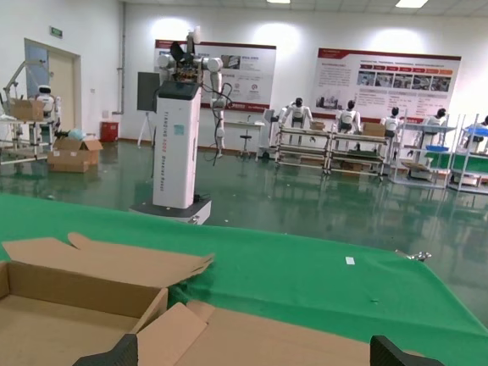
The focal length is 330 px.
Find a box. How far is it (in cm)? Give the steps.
Pixel: (73, 156)
Opposite edges: (48, 154), (98, 156)
Span in pixels = sqrt((98 - 48)^2 + (156 - 154)^2) = 50 px
Real span ≈ 73.9 cm
Distance = focal length * real span / span in pixels = 330 * 73.9 / 50 = 487.7 cm
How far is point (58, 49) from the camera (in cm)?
577.4
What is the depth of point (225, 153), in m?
6.76
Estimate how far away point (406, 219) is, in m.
3.72
